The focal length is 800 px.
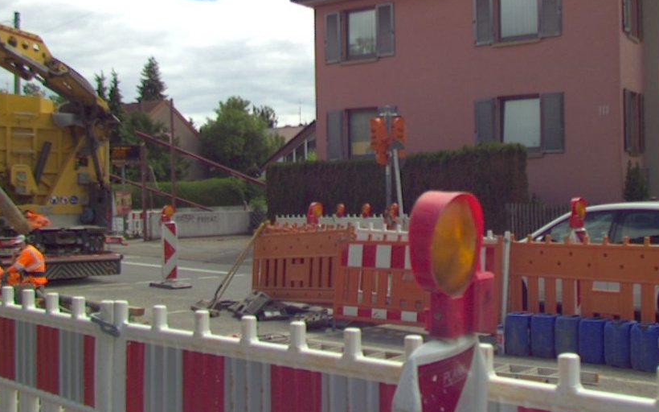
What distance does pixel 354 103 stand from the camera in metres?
23.4

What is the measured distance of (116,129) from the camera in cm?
1619

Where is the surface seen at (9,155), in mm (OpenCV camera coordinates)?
(-6246, -954, 15811)

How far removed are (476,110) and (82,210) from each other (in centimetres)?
1049

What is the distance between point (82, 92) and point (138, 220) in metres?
16.1

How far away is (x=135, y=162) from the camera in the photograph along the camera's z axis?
29.0 metres

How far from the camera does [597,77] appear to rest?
768 inches

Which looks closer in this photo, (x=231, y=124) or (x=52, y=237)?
(x=52, y=237)

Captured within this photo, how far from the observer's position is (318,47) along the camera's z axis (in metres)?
24.1

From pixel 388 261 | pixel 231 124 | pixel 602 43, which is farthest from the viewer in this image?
pixel 231 124

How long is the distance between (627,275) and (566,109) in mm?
13443

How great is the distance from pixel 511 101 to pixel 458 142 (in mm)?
1812

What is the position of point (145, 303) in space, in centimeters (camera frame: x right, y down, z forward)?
(-315, 162, 1388)

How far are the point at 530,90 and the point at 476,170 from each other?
12.7ft

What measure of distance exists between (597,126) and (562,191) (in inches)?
70.4

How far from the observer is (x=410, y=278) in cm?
874

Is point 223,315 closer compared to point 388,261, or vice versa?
point 388,261

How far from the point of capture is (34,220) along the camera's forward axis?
15723 millimetres

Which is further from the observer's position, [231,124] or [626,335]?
[231,124]

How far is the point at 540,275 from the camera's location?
786 cm

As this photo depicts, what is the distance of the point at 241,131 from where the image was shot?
77106mm

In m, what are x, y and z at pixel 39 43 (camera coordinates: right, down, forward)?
(-5.16, -2.81, 14.41)

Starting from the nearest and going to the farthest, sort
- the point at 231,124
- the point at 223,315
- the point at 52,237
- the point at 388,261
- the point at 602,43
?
the point at 388,261, the point at 223,315, the point at 52,237, the point at 602,43, the point at 231,124
